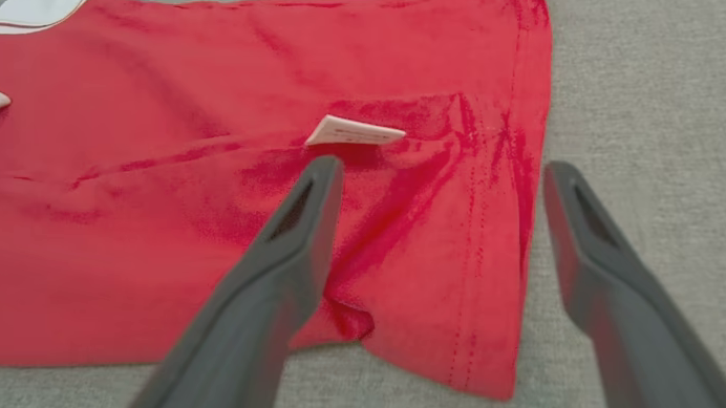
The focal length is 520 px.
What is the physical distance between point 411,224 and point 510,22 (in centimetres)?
12.5

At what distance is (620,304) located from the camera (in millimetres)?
71

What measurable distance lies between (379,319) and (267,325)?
0.303ft

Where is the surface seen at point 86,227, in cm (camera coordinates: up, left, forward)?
(-0.8, 10.7, 22.0)

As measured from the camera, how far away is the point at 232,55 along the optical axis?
27.8 cm

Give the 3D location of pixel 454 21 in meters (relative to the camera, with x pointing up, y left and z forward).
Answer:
(0.093, -0.046, 0.249)

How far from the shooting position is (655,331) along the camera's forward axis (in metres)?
0.066

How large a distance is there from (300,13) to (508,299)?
8.17 inches

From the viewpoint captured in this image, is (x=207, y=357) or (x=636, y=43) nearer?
(x=207, y=357)

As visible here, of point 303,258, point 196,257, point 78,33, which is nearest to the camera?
point 303,258

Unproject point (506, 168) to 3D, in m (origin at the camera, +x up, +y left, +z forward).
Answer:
(0.013, -0.051, 0.180)

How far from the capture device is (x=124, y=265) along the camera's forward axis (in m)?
0.200

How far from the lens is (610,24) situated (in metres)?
0.229

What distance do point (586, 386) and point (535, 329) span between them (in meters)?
0.022

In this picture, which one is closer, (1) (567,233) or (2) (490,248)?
(1) (567,233)

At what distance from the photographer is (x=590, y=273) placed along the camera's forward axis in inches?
3.02

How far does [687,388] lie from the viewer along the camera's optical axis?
6.0 centimetres

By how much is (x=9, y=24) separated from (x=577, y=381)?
403 millimetres

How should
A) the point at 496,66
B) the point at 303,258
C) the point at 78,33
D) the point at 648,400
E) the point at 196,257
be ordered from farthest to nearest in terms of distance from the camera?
the point at 78,33 → the point at 496,66 → the point at 196,257 → the point at 303,258 → the point at 648,400

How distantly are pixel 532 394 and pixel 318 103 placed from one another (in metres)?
0.148

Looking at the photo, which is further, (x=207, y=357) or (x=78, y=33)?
(x=78, y=33)

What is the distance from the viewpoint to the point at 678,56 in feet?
0.673

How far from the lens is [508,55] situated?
0.737 feet
